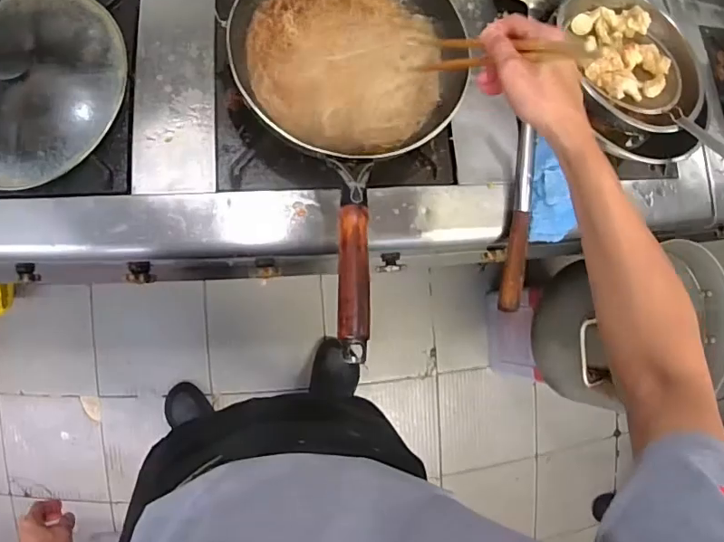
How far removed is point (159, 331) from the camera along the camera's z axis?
1.33m

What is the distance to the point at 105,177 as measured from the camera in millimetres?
603

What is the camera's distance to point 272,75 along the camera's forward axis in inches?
24.57

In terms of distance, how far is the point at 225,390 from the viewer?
53.30 inches

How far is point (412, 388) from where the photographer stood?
4.785 feet

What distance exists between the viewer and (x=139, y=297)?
1337 millimetres

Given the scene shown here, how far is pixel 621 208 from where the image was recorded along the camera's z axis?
0.41m

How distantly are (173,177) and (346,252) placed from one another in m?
0.26

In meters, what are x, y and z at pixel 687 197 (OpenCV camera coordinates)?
(0.535, -0.099, 0.793)

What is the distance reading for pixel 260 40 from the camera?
24.28 inches

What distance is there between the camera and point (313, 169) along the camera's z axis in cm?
65.1

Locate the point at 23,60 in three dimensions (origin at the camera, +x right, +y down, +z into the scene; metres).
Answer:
(-0.421, -0.254, 0.565)

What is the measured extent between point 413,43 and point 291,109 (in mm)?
178

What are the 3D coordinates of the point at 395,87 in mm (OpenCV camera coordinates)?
(42, -219, 643)
